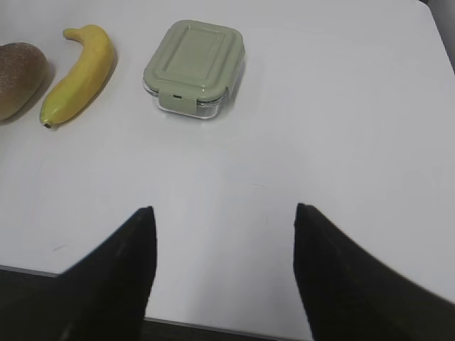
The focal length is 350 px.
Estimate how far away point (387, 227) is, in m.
0.375
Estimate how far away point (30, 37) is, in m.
0.532
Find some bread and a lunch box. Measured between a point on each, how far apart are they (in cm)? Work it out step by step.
Bread: pixel (18, 74), depth ≈ 41.4 cm
Lunch box: pixel (193, 60), depth ≈ 43.2 cm
Gap in the image plane ≈ 20.5 cm
Depth gap = 43.2 - 41.4 = 1.8 cm
Total distance = sqrt(gap in the image plane^2 + depth gap^2) = sqrt(20.5^2 + 1.8^2) = 20.6 cm
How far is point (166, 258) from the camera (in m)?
0.346
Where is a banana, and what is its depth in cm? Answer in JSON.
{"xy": [79, 72], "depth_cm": 44.1}
